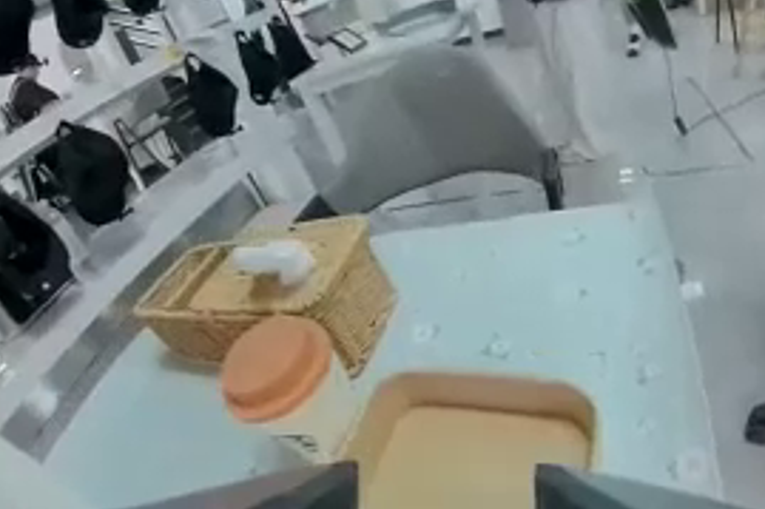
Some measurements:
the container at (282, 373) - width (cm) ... 10
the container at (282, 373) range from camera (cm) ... 26
